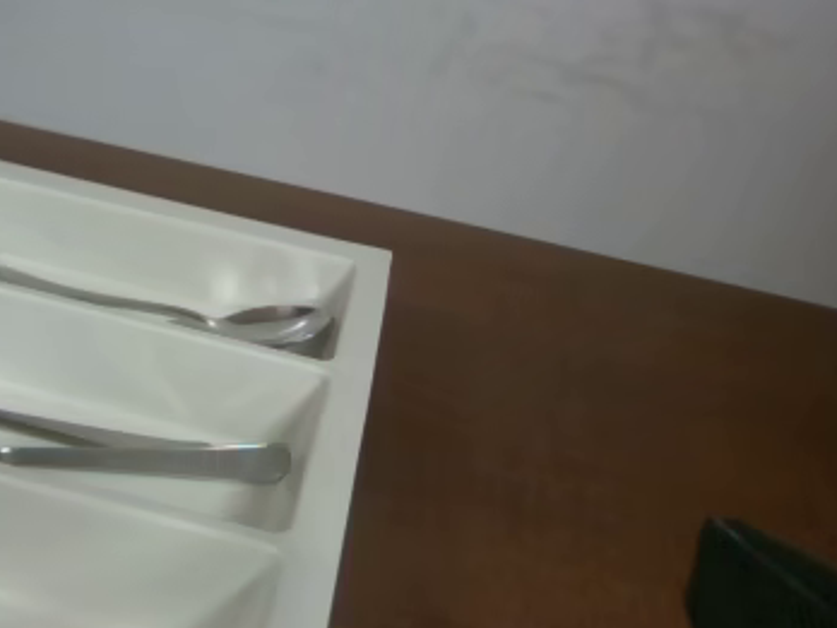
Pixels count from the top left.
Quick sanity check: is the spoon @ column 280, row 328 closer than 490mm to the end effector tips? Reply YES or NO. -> YES
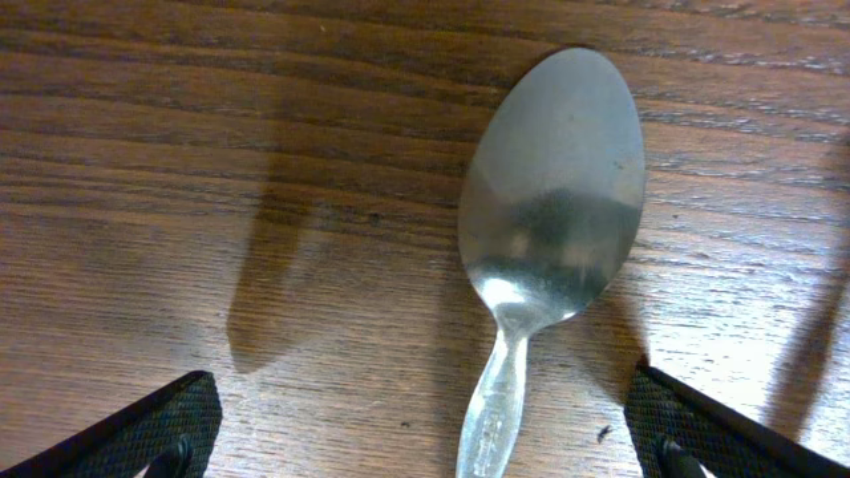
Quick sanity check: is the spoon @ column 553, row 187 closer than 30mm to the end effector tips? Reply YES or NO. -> NO
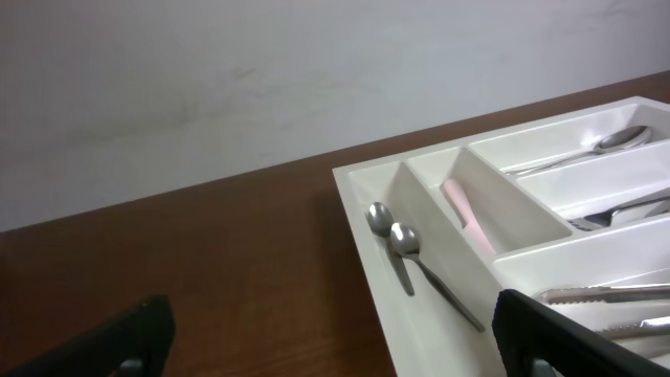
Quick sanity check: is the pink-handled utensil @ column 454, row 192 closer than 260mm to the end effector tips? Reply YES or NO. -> NO
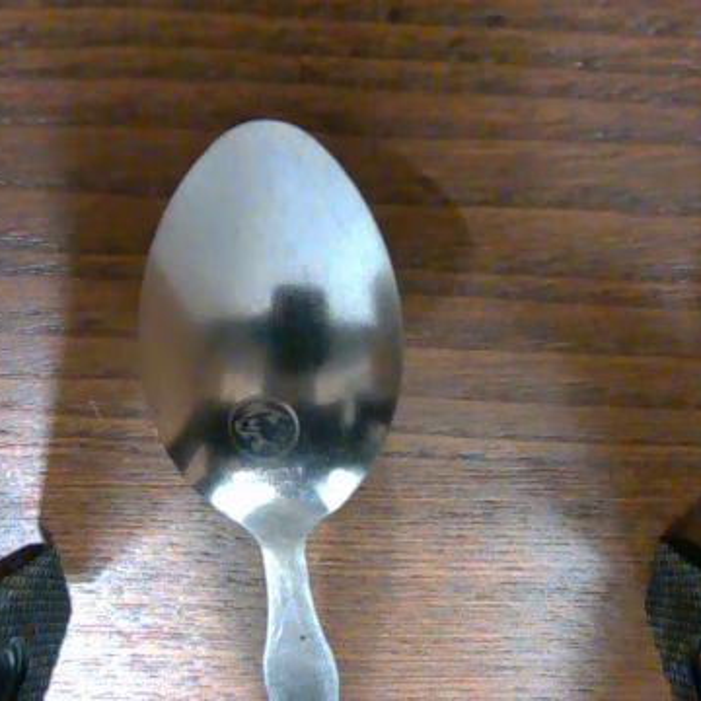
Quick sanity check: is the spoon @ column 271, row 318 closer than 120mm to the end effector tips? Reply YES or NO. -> YES
